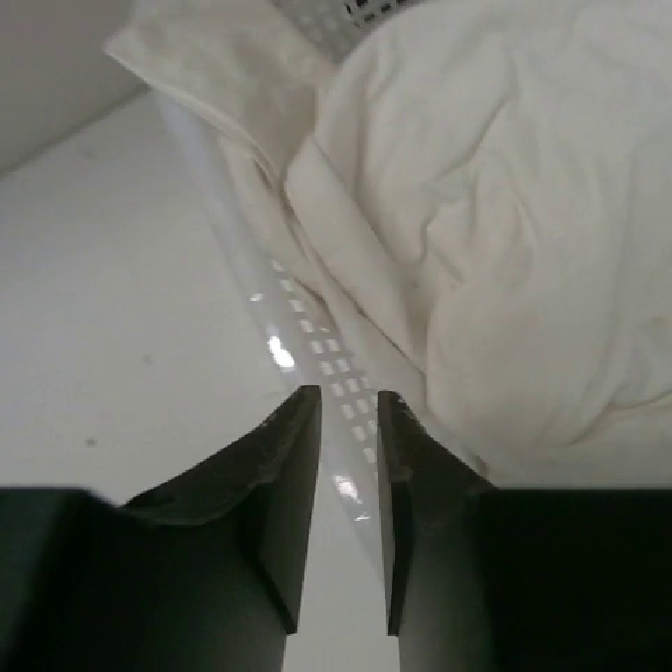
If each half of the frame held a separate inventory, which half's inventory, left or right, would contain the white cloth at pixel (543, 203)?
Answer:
right
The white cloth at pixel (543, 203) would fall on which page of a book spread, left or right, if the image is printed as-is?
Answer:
right
